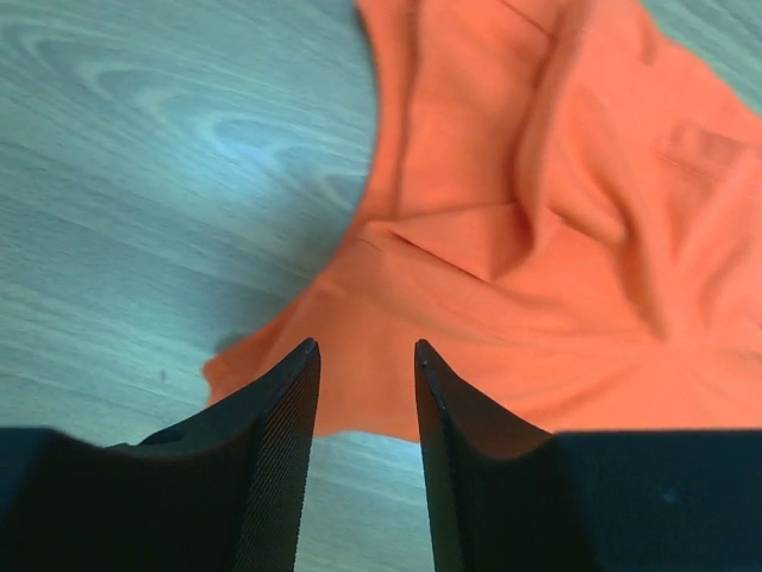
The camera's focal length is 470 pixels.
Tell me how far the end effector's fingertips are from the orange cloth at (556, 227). 11.0 cm
